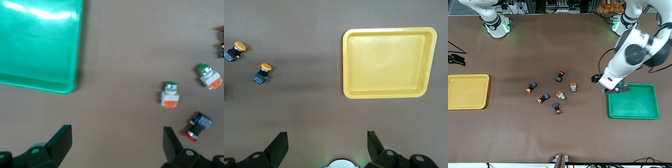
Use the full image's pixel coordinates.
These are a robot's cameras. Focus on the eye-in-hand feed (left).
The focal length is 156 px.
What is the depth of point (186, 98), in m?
0.422
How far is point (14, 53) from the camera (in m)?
0.380
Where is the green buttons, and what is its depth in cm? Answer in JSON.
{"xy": [170, 94], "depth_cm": 38.6}
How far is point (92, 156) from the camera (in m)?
0.472
